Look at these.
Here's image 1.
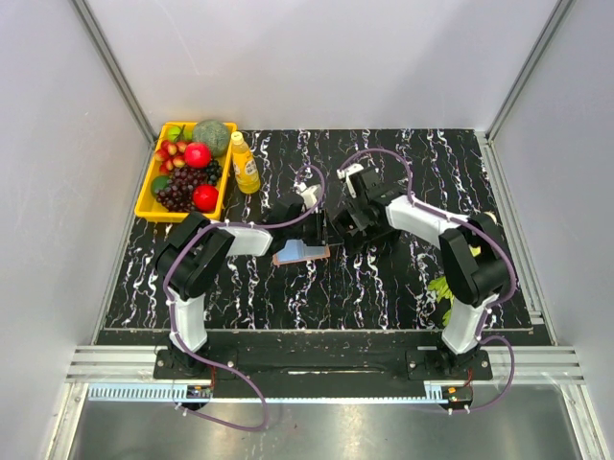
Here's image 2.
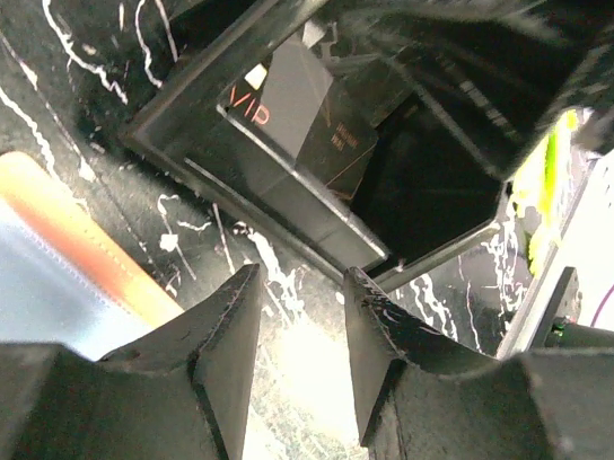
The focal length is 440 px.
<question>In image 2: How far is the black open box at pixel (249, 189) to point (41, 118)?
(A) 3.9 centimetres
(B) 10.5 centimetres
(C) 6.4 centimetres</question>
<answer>C</answer>
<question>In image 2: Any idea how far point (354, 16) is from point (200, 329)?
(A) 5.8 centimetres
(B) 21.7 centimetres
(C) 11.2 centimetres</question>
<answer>C</answer>
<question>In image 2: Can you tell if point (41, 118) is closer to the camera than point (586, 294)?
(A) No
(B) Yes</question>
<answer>B</answer>
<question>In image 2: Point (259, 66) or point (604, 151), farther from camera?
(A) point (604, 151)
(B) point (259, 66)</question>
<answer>B</answer>
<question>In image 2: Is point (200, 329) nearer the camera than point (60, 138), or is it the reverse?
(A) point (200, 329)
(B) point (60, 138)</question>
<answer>A</answer>
